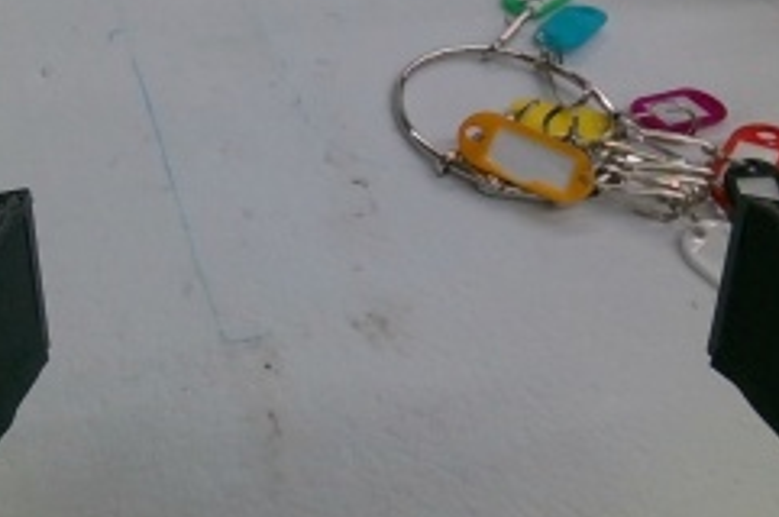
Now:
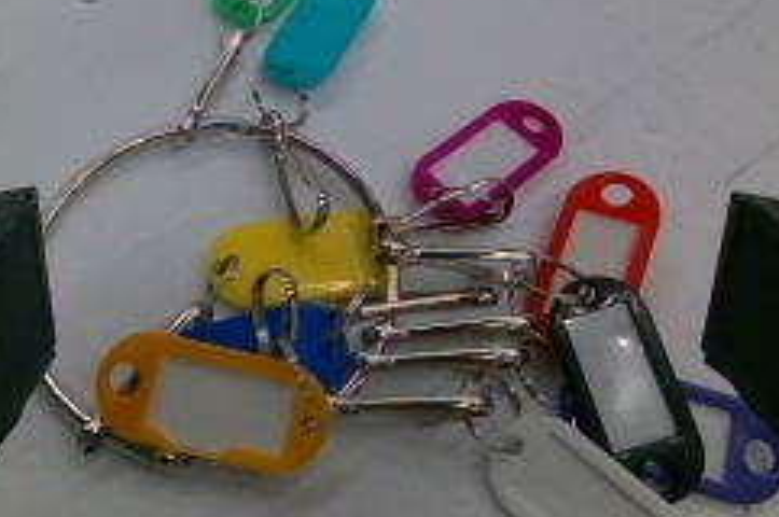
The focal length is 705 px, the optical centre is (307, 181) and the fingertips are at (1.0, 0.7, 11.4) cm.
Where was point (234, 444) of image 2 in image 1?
[537, 179]
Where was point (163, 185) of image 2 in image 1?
[474, 76]
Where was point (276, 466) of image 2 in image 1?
[560, 197]
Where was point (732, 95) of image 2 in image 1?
out of view
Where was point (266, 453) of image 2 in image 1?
[555, 188]
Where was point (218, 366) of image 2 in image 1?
[532, 139]
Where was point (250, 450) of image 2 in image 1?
[545, 184]
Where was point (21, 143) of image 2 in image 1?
[385, 35]
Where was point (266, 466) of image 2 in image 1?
[554, 196]
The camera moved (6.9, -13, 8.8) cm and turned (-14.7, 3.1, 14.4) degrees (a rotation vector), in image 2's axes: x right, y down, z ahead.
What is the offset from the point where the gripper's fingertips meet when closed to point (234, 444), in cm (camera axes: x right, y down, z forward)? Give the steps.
Same point in image 1: (537, 179)
Lens distortion: small
Without the rotation = (537, 179) rotated by (14.7, -3.1, -14.4) degrees = (474, -58)
Shift in y = -58 − 444 = -502 px
Pixels from centre = -58 − 181 = -239 px
Depth = (focal length × move down − pixels from centre × move ahead) ÷ shift = (705 × (-13) − (-239) × 8.8) ÷ (-502) = (-9165 − (-2103.2)) ÷ (-502) = -7061.8 ÷ (-502) = 14.1 cm
Right of the camera = (x − centre x) × depth ÷ focal length = (234 − 307) × 14.1 ÷ 705 = -1.5 cm
Down from the camera = (y − centre y) × depth ÷ focal length = (444 − 181) × 14.1 ÷ 705 = 5.3 cm
Offset = (right, down, depth) − fingertips = (-1.5, 5.3, 14.1) − (1.0, 0.7, 11.4) = (-2.5, 4.6, 2.7) cm
Between the fingers? no
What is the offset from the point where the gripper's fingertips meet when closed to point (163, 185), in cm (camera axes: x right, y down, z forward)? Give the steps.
Same point in image 1: (474, 76)
Lens distortion: small
Without the rotation = (474, 76) rotated by (14.7, -3.1, -14.4) degrees = (389, -154)
Shift in y = -154 − 185 = -339 px
Pixels from centre = -154 − 181 = -335 px
Depth = (focal length × move down − pixels from centre × move ahead) ÷ shift = (705 × (-13) − (-335) × 8.8) ÷ (-339) = (-9165 − (-2948)) ÷ (-339) = -6217 ÷ (-339) = 18.3 cm
Right of the camera = (x − centre x) × depth ÷ focal length = (163 − 307) × 18.3 ÷ 705 = -3.7 cm
Down from the camera = (y − centre y) × depth ÷ focal length = (185 − 181) × 18.3 ÷ 705 = 0.1 cm
Offset = (right, down, depth) − fingertips = (-3.7, 0.1, 18.3) − (1.0, 0.7, 11.4) = (-4.7, -0.6, 6.9) cm
Between the fingers? no
